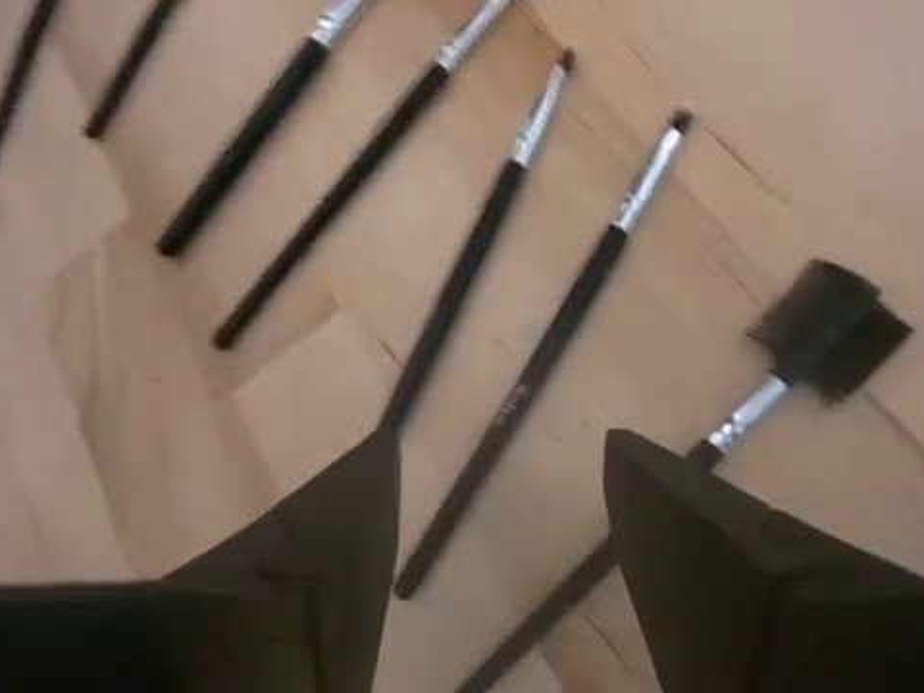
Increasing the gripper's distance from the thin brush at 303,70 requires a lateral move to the right.
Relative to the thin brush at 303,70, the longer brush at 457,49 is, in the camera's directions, 1.9 inches right, 0.0 inches up and 0.5 inches back.
